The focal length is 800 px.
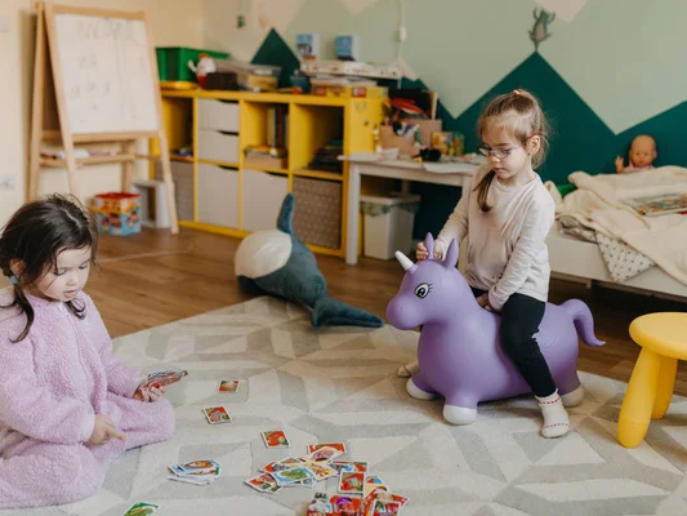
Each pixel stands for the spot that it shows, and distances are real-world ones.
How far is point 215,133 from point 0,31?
1.20 m

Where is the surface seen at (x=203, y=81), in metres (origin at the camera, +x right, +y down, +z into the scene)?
(-0.79, -0.99, 4.50)

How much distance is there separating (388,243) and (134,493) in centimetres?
238

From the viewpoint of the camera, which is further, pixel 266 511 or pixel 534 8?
pixel 534 8

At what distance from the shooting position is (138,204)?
4.42 meters

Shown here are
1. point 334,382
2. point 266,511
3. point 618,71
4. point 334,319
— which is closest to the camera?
point 266,511

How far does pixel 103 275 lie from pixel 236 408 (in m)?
1.50

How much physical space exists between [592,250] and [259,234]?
4.23ft

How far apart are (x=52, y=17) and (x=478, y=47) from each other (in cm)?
210

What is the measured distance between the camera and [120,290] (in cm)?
326

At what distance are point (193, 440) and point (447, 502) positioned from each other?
0.65 metres

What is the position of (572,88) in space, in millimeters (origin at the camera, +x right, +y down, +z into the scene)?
(1025, -758, 3605)

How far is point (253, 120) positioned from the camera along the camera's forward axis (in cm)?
438

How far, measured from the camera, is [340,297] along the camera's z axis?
330 centimetres

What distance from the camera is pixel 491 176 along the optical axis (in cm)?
228

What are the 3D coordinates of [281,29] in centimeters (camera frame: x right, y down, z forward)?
(-35, -130, 454)

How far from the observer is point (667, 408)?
2235mm

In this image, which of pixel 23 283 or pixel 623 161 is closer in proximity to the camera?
pixel 23 283

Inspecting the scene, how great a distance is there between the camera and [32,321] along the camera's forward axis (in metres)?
1.72

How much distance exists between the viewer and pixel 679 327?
201 cm

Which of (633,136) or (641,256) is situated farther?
(633,136)

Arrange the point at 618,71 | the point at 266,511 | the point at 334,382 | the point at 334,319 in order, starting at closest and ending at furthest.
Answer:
the point at 266,511 → the point at 334,382 → the point at 334,319 → the point at 618,71

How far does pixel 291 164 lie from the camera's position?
13.6ft
